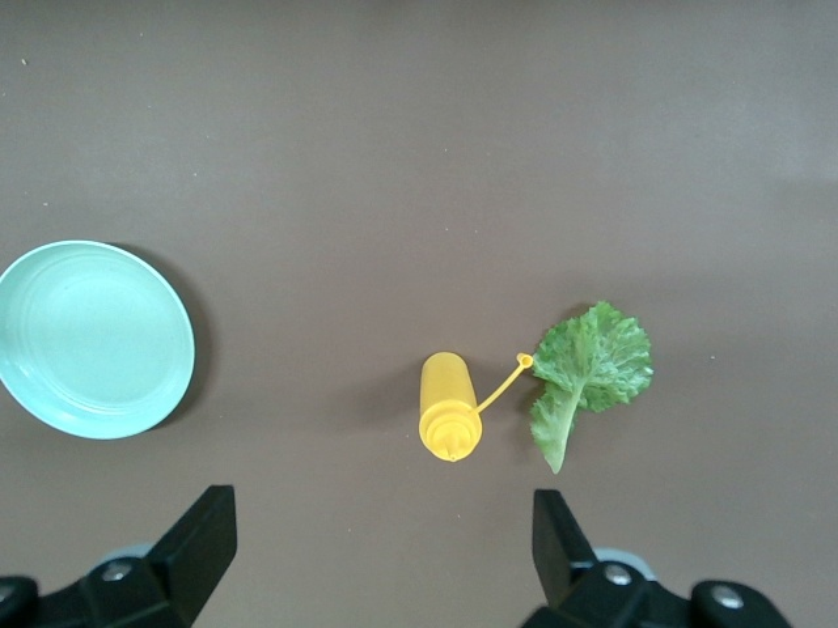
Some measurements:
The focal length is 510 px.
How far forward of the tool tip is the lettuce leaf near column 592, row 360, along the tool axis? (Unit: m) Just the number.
0.331

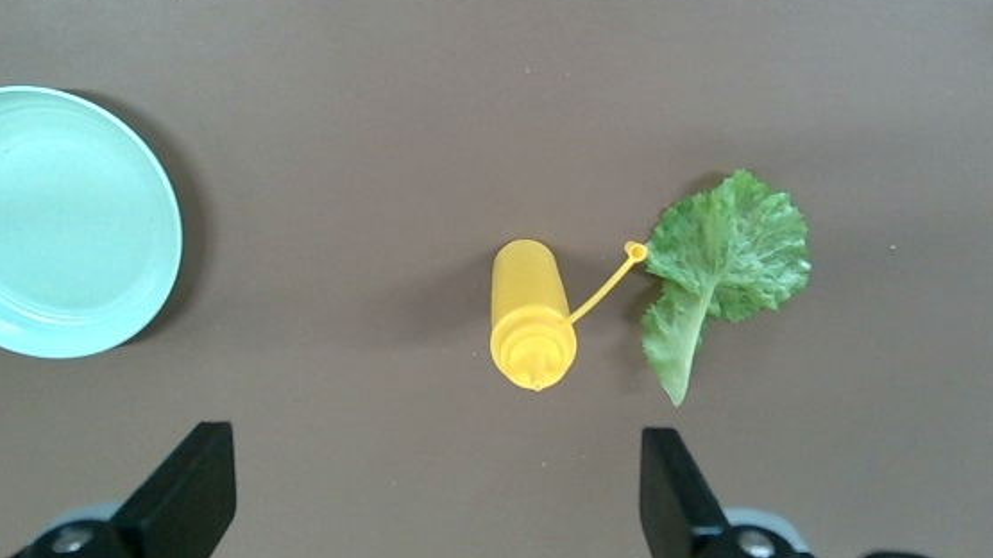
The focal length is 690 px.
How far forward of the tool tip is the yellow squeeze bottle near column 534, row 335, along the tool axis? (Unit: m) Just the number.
0.202

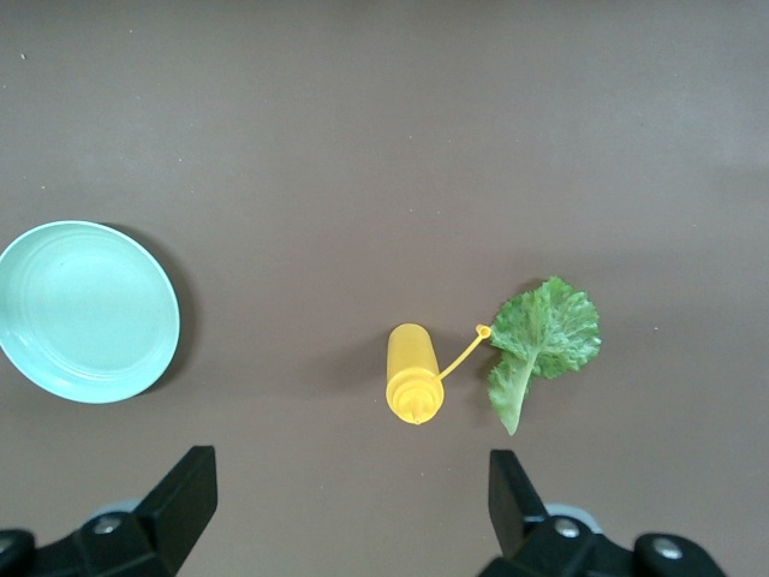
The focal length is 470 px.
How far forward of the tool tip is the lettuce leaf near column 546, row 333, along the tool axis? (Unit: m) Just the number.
0.330

